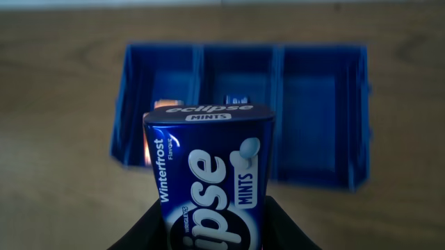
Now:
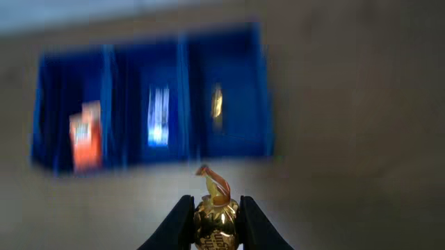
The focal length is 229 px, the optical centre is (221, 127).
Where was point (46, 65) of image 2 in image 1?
[132, 55]
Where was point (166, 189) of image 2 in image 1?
hidden
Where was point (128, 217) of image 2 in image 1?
hidden
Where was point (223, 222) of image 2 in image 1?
moved
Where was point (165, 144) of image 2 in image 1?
hidden
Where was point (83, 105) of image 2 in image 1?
[155, 98]
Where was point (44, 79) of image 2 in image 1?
[129, 70]
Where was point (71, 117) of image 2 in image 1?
[144, 111]
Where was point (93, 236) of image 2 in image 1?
hidden
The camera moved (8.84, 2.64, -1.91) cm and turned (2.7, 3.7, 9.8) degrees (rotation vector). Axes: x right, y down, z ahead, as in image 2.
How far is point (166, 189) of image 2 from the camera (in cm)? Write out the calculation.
Match in image 1: hidden, so can't triangulate
Depth ~ 32.6 cm
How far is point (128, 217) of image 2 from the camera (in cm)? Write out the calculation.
Match in image 1: hidden, so can't triangulate
Depth ~ 32.3 cm
